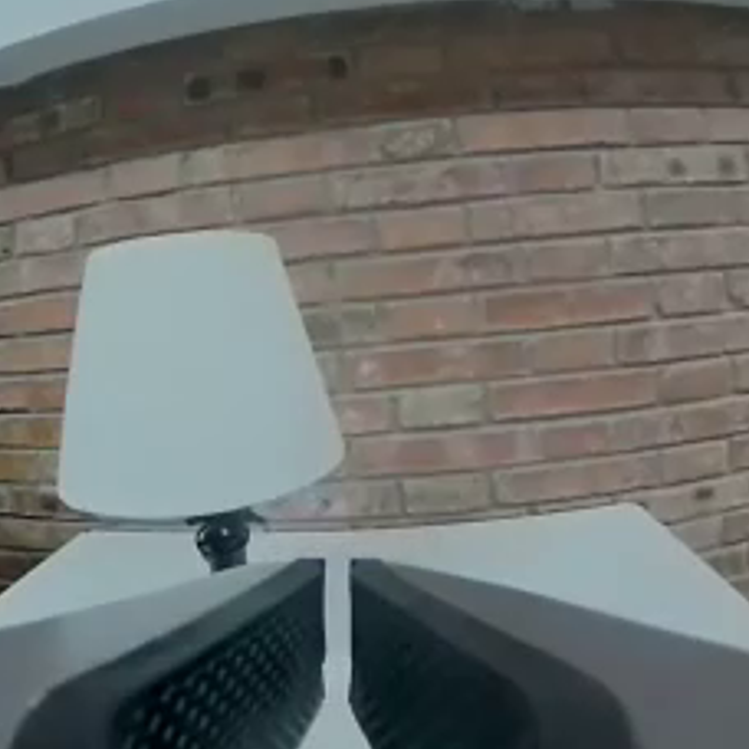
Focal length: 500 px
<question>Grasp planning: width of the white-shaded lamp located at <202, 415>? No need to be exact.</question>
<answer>I'd say 17 cm.</answer>
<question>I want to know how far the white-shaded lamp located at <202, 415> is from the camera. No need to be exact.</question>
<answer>The white-shaded lamp located at <202, 415> sits about 28 cm away.</answer>
